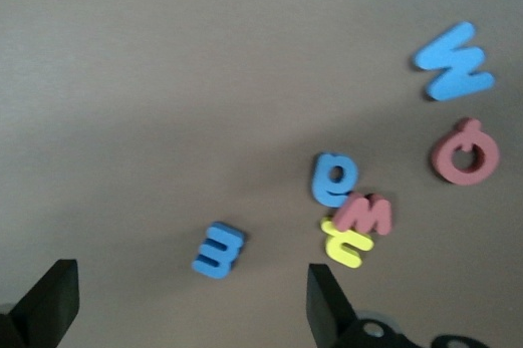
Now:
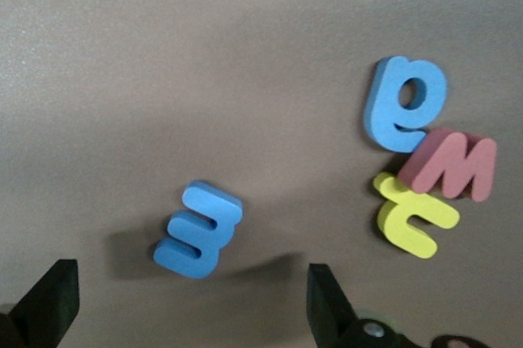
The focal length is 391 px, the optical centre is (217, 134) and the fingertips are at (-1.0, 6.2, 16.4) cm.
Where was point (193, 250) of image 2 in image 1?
[214, 262]
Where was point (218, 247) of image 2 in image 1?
[229, 260]
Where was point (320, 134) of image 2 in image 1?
[286, 196]
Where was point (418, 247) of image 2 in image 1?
[349, 261]
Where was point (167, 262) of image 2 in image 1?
[198, 269]
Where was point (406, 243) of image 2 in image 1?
[341, 258]
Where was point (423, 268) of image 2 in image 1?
[354, 273]
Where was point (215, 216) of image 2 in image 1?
[226, 242]
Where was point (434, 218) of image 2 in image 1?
[357, 244]
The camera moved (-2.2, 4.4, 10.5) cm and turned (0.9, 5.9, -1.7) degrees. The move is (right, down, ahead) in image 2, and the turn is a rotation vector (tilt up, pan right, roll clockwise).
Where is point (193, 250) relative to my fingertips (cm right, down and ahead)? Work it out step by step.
In image 1: (214, 262)
Lens distortion: small, but the shift is too small to rely on once the turn is undone
Depth by eye ≈ 15.6 cm
Right of the camera = (x - centre x) · depth / focal length = (193 - 217) · 15.6 / 391 = -1.0 cm
Down from the camera = (y - centre y) · depth / focal length = (250 - 134) · 15.6 / 391 = 4.6 cm
Offset = (right, down, depth) - fingertips = (-1.0, 4.6, 15.6) - (-1.0, 6.2, 16.4) = (0.0, -1.6, -0.8) cm
If I closed now, would that point be between the fingertips? maybe
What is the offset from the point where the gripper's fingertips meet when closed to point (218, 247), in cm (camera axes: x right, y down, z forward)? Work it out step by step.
In image 1: (229, 260)
Lens distortion: small
With the camera's turn undone = (229, 260) rotated by (-0.9, -5.9, 1.7) degrees = (185, 267)
Parallax in x = 185 - 218 = -33 px
Pixels from centre = 185 - 217 = -32 px
Depth = (focal length · move right - pixels from centre · move ahead) / parallax = (391 · (-2.2) - (-32) · 10.5) / (-33) = (-860.2 - (-336)) / (-33) = -524.2 / (-33) = 15.9 cm
Right of the camera = (x - centre x) · depth / focal length = (218 - 217) · 15.9 / 391 = 0.0 cm
Down from the camera = (y - centre y) · depth / focal length = (247 - 134) · 15.9 / 391 = 4.6 cm
Offset = (right, down, depth) - fingertips = (0.0, 4.6, 15.9) - (-1.0, 6.2, 16.4) = (1.0, -1.6, -0.5) cm
If I closed now, would that point be between the fingertips? maybe
